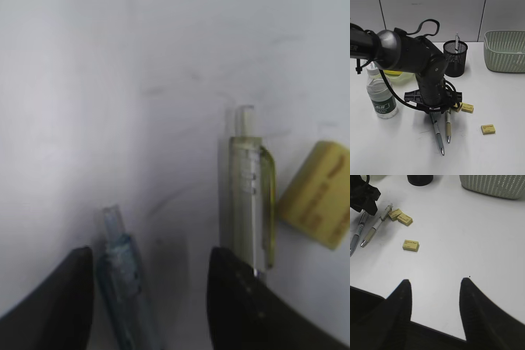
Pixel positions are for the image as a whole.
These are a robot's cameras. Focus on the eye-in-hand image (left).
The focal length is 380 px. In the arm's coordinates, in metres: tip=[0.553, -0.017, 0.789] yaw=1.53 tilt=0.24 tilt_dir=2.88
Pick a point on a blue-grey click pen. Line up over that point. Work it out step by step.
Blue-grey click pen: pixel (127, 304)
Spot straight below the gripper: (147, 264)
Error right in the image ~ -0.007 m
Error up in the image ~ -0.012 m
Image right, in the arm's axes = (cos(yaw), sin(yaw)) = (cos(1.53), sin(1.53)) = (0.041, 0.999)
Image up, in the arm's axes = (-sin(yaw), cos(yaw)) = (-0.999, 0.041)
Move = error right * image right + error up * image up = -0.007 * (0.041, 0.999) + (-0.012) * (-0.999, 0.041) = (0.012, -0.007) m
New position = tip + move = (0.553, -0.017) + (0.012, -0.007) = (0.565, -0.024) m
Length of the move = sqrt(0.012**2 + (-0.007)**2) = 0.014 m
Lined up to begin with (within 0.02 m)? 0.014 < 0.02, so yes
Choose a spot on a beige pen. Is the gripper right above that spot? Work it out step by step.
Beige pen: pixel (247, 202)
Spot straight below the gripper: (147, 264)
Error right in the image ~ 0.034 m
Error up in the image ~ 0.023 m
Image right, in the arm's axes = (cos(yaw), sin(yaw)) = (cos(1.53), sin(1.53)) = (0.041, 0.999)
Image up, in the arm's axes = (-sin(yaw), cos(yaw)) = (-0.999, 0.041)
Move = error right * image right + error up * image up = 0.034 * (0.041, 0.999) + 0.023 * (-0.999, 0.041) = (-0.022, 0.035) m
New position = tip + move = (0.553, -0.017) + (-0.022, 0.035) = (0.531, 0.018) m
Length of the move = sqrt((-0.022)**2 + 0.035**2) = 0.041 m
Lined up (within 0.02 m)? 0.041 >= 0.02, so no
